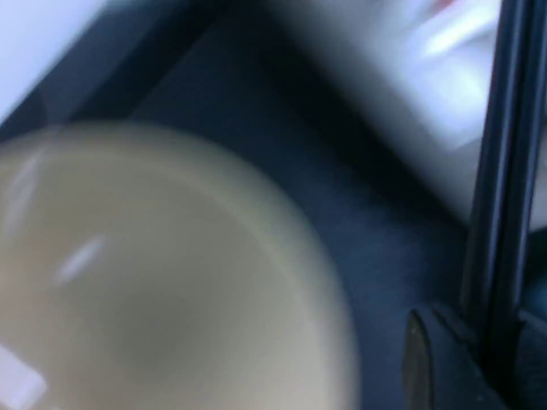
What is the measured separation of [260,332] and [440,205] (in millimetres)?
132

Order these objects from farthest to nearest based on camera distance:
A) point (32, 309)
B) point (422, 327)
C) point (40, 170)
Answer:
point (32, 309)
point (40, 170)
point (422, 327)

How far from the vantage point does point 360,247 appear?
0.973 ft

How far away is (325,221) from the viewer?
11.68 inches

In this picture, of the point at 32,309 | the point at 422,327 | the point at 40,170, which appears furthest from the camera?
the point at 32,309

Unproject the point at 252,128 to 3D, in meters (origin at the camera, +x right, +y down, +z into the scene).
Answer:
(-0.012, -0.044, 0.296)

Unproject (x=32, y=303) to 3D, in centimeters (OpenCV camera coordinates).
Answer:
(-12.8, 5.2, 27.6)

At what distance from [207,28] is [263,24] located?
32 mm

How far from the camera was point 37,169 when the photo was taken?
231 millimetres

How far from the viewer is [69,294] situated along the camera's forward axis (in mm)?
274

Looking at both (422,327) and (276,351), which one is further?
(276,351)

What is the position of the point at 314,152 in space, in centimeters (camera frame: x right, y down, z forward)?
(2.4, -3.0, 29.6)

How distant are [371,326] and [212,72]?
172mm

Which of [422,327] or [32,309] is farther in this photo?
[32,309]

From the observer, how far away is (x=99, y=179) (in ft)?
0.76

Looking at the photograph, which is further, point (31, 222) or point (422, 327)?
point (31, 222)

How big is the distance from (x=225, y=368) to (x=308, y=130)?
5.42 inches

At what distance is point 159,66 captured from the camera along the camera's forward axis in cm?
29.6

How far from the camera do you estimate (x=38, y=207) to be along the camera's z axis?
245 millimetres

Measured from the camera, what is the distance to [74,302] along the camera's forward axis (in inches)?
10.84

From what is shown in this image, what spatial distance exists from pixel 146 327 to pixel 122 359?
0.083ft

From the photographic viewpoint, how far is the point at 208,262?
23.8cm

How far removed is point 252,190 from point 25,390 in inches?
6.44
